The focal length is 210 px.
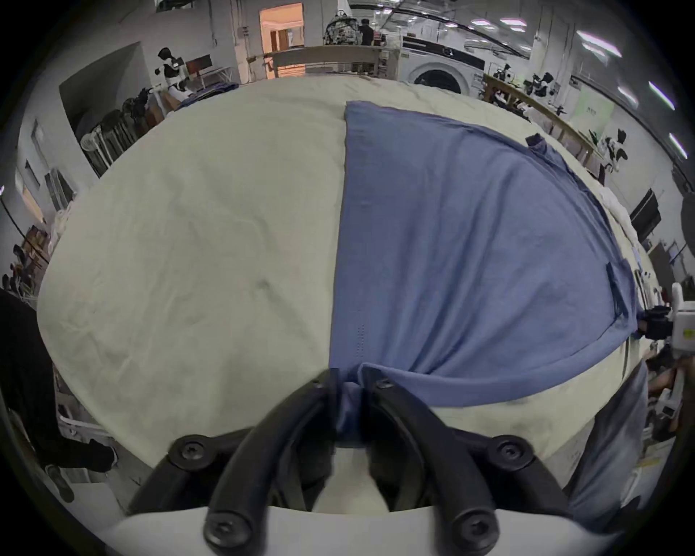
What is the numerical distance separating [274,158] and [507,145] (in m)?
0.45

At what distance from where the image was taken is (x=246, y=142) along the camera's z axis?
22.7 centimetres

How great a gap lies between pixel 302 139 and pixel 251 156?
71mm

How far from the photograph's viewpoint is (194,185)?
184 mm

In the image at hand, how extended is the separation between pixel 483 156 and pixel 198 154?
0.41 m

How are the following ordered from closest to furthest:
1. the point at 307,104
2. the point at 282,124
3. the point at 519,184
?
the point at 519,184, the point at 282,124, the point at 307,104

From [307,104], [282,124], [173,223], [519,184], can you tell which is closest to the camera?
[173,223]

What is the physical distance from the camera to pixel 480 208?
7.20 inches

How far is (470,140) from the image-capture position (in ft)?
0.83

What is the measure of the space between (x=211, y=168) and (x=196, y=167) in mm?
33

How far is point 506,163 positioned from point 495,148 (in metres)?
0.09

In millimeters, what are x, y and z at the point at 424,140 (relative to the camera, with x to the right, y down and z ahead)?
(104, -189, 230)

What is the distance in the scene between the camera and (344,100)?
325mm

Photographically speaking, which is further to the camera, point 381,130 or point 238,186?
point 381,130

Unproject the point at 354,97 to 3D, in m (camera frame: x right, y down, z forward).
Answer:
(0.016, -0.404, 0.343)

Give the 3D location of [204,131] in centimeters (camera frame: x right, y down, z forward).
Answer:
(-27.6, -28.3, 26.5)

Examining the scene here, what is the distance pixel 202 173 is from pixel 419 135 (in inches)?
11.75

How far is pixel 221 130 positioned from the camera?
0.847 ft

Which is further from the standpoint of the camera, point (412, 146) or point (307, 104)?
point (307, 104)

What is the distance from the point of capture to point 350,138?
235 millimetres

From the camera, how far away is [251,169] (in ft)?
0.64

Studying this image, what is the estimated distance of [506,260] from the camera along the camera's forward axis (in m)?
0.17

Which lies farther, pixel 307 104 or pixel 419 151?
pixel 307 104
